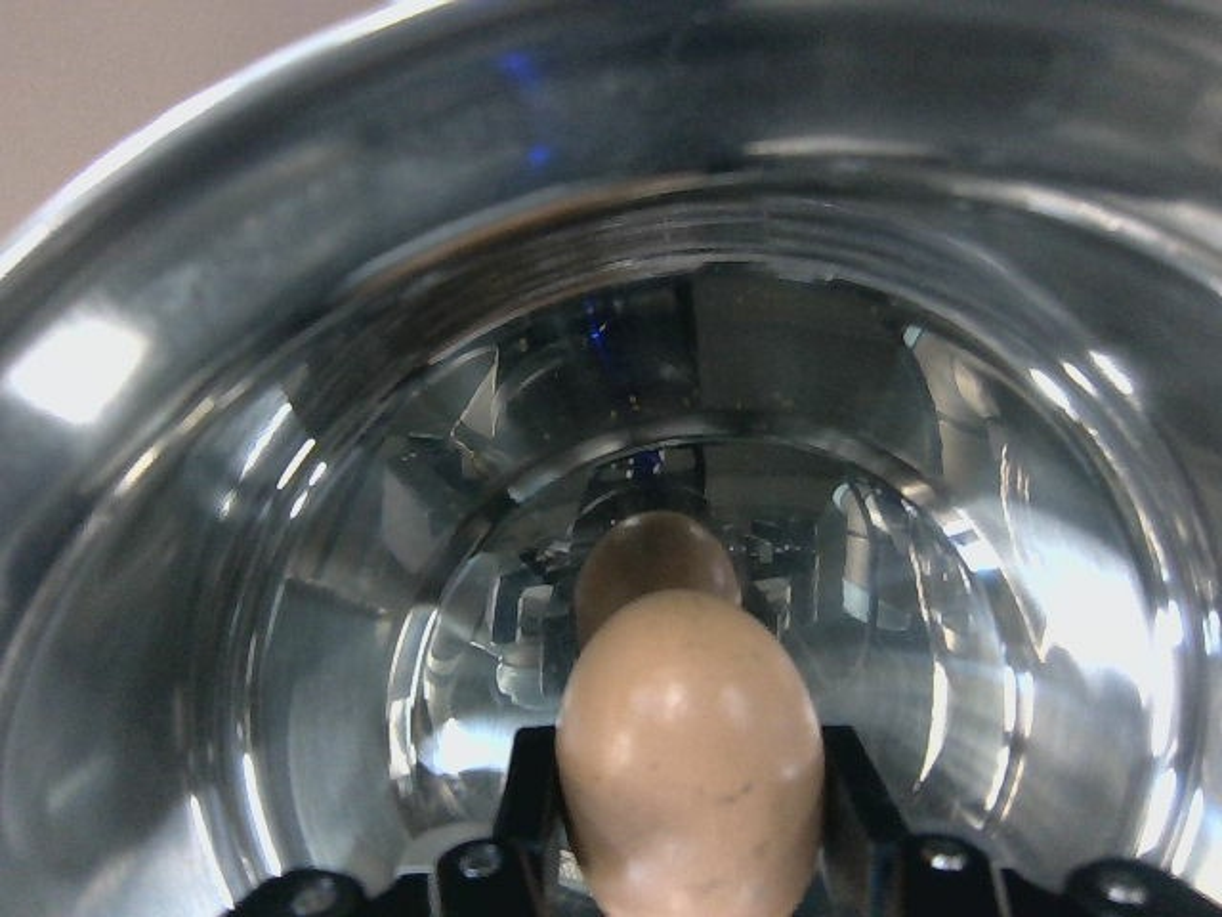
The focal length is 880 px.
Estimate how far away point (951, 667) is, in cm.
20.8
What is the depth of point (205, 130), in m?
0.083
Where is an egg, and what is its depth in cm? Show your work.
Pixel: (690, 746)
Endpoints: (556, 753), (821, 753)
Span in the image = 821 - 556 = 265 px
Real span ≈ 4.2 cm
Depth = focal length × real span / span in the image = 880 × 4.2 / 265 = 13.9 cm
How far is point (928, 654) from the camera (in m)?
0.210
